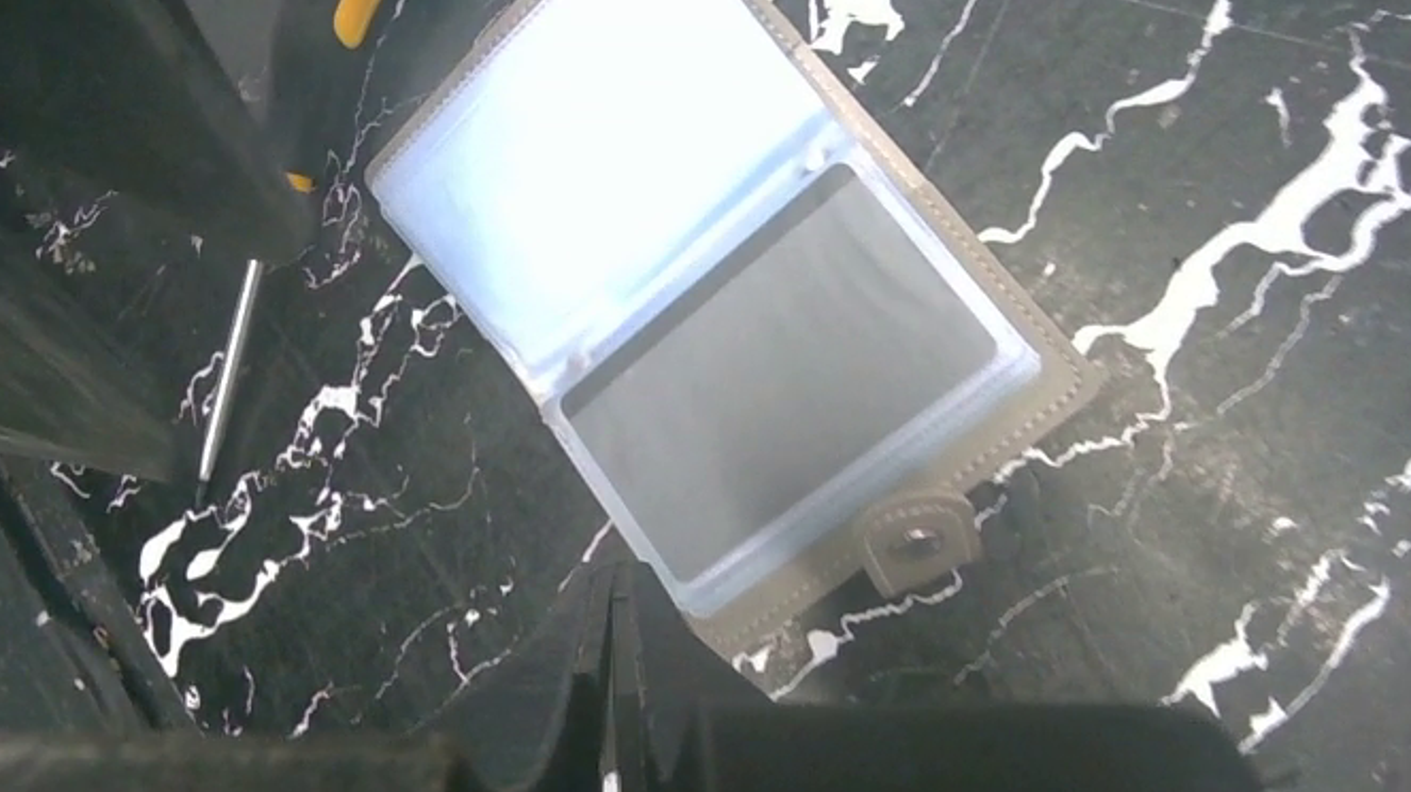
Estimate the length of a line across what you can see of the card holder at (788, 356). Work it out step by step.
True size ≈ 10.1 cm
Edges: (557, 440), (893, 144)
Size in the image = √((893 - 557)² + (440 - 144)²) = 448 px
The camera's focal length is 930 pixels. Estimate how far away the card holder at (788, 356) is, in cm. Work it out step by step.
Depth = focal length · true size / size in the image = 930 · 10.1 / 448 = 21.0 cm
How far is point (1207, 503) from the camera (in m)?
0.18
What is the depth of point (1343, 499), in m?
0.17
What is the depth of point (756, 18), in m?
0.20
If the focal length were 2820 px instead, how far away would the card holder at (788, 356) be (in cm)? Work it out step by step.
Depth = focal length · true size / size in the image = 2820 · 10.1 / 448 = 63.6 cm
